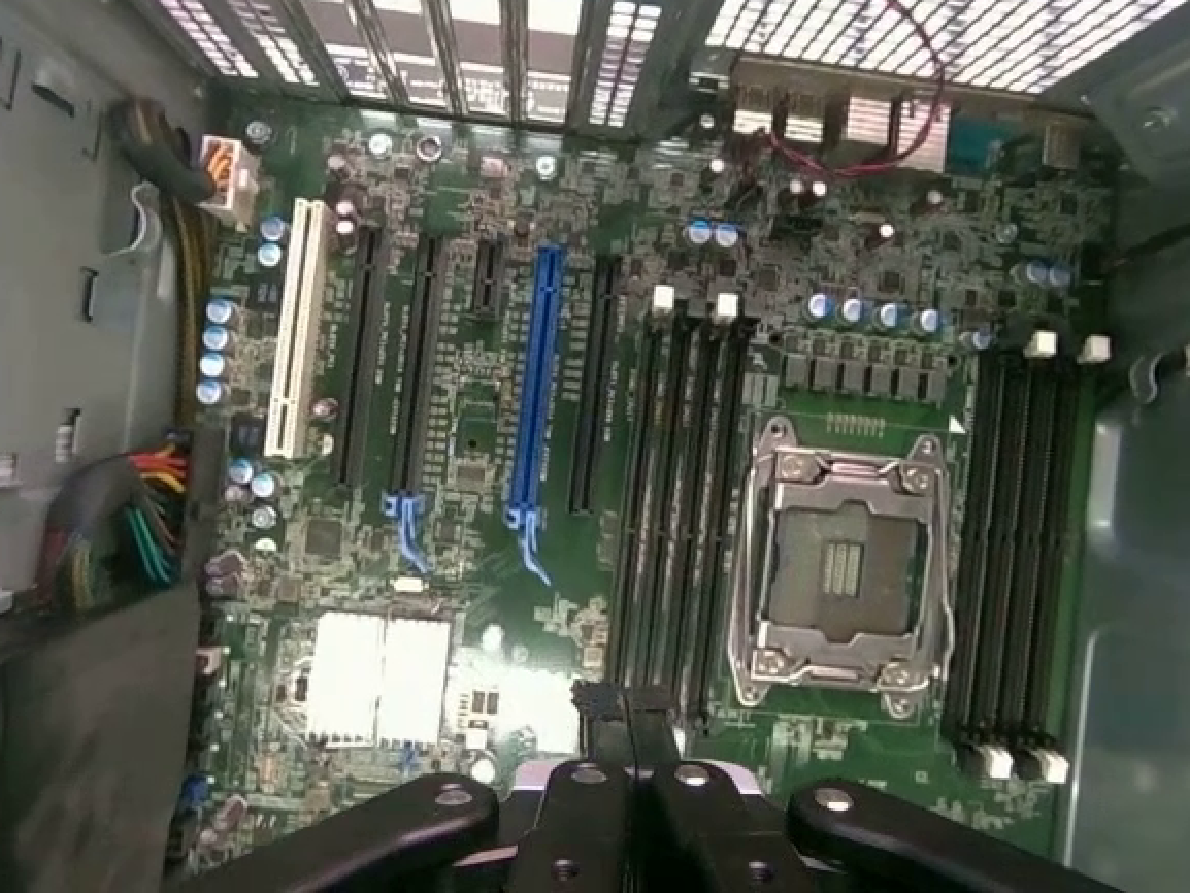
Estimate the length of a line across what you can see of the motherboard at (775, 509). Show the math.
Physical size ~ 30.4 cm
Opposite edges: (229, 484), (1080, 523)
Size in the image = sqrt((1080 - 229)**2 + (523 - 484)**2) = 852 px
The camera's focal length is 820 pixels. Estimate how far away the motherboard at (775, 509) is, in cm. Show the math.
Distance = focal length * physical size / size in the image = 820 * 30.4 / 852 = 29.3 cm
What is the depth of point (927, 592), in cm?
29.1
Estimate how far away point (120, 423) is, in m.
0.243
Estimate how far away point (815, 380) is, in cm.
28.7
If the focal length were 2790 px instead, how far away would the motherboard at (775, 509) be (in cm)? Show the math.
Distance = focal length * physical size / size in the image = 2790 * 30.4 / 852 = 99.5 cm
